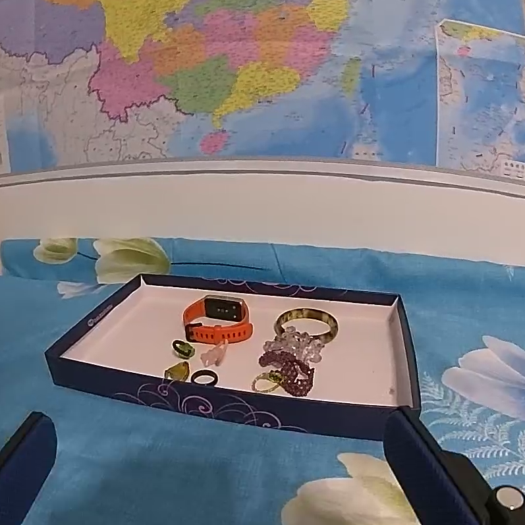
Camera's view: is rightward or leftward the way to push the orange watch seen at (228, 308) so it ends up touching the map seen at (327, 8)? rightward
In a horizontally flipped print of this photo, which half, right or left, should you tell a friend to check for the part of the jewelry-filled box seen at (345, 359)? left
